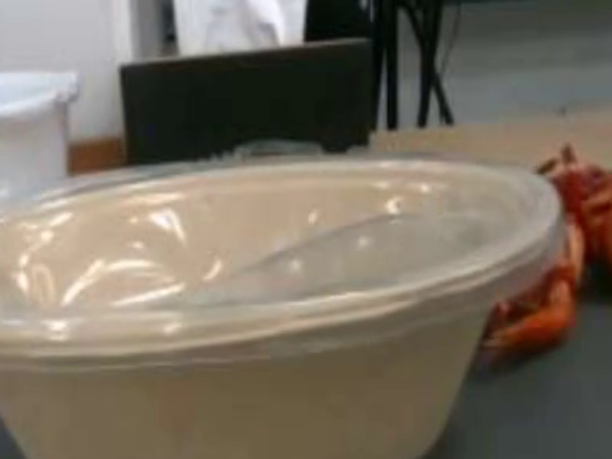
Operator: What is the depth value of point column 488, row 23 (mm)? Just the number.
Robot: 2823
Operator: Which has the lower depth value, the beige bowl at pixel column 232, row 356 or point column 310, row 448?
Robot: beige bowl at pixel column 232, row 356
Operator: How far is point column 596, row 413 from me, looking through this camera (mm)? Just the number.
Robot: 284
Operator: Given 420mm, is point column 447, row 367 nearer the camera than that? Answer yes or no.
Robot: yes
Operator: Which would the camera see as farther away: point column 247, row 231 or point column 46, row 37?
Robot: point column 46, row 37
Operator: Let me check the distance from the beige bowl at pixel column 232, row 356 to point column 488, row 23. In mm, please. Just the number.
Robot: 2783
